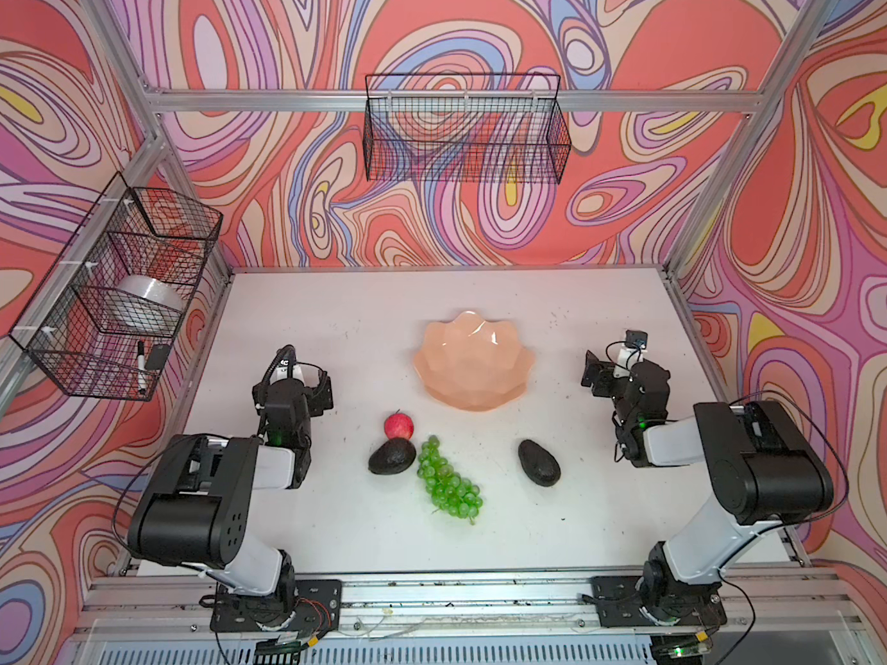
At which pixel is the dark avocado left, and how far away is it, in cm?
(393, 456), 85.4 cm
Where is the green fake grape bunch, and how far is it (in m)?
(458, 496), 0.822 m
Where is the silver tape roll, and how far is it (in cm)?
(168, 296), 75.3 cm
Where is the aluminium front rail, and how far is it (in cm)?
(751, 608), 66.9 cm
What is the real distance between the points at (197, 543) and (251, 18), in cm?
84.0
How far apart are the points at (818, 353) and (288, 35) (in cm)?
108.9
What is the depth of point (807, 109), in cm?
84.4
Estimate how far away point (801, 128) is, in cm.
85.2
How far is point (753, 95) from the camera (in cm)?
92.6
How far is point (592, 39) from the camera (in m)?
0.872
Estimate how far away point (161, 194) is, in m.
0.838
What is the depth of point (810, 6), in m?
0.800
